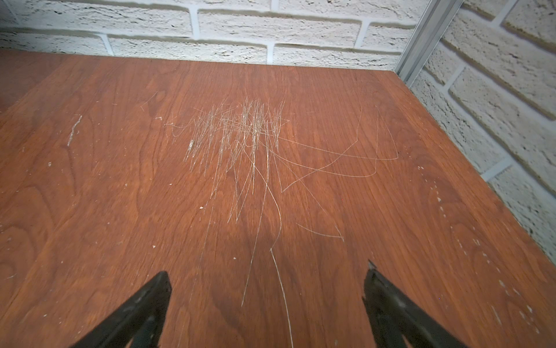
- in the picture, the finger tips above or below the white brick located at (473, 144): below
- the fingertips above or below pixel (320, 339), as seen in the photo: above
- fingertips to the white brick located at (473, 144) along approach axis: 226 mm
